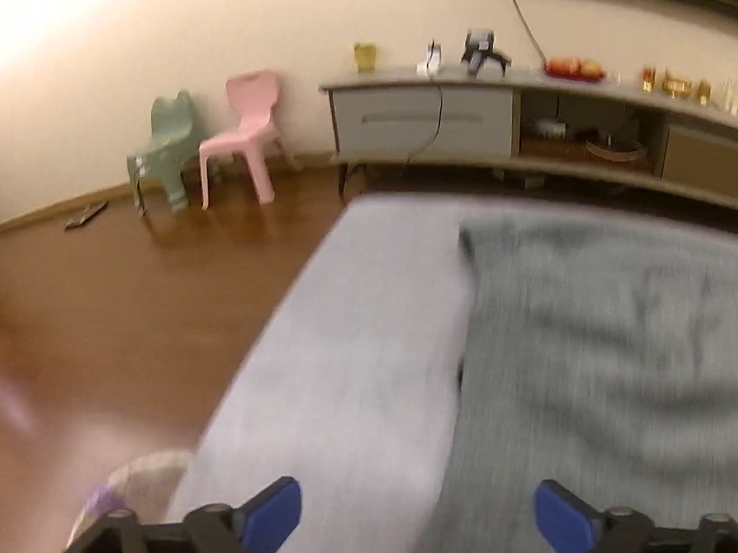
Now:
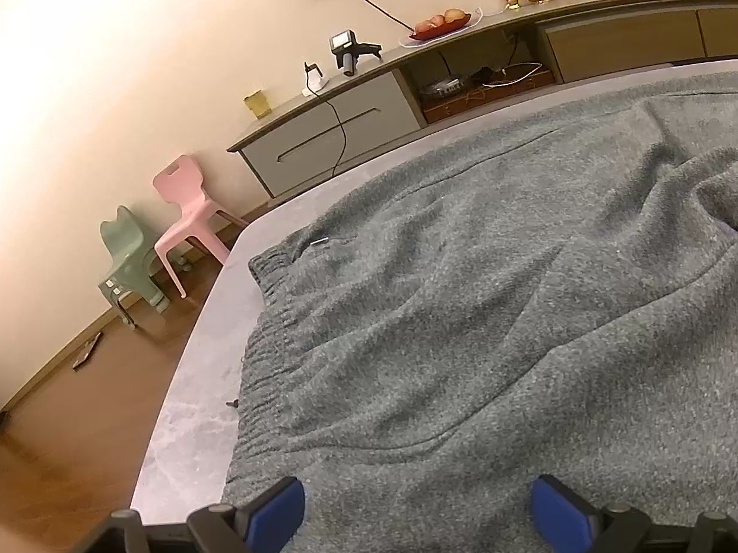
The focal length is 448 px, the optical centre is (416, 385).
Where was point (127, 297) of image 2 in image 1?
[149, 181]
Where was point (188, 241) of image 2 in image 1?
[233, 155]
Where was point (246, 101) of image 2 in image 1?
[356, 48]
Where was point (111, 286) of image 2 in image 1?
[139, 164]
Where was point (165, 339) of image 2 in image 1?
[167, 242]
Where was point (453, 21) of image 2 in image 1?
[589, 74]
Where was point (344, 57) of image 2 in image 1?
[473, 55]
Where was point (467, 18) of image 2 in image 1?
[602, 76]
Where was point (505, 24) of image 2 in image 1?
[636, 103]
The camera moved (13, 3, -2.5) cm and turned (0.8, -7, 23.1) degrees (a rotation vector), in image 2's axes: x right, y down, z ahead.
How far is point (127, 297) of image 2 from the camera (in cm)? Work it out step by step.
In image 1: (149, 181)
Lens distortion: too large to triangulate
Depth ≈ 197.4 cm
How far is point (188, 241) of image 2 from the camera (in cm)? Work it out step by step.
In image 1: (233, 155)
Lens distortion: too large to triangulate
Depth ≈ 181.6 cm
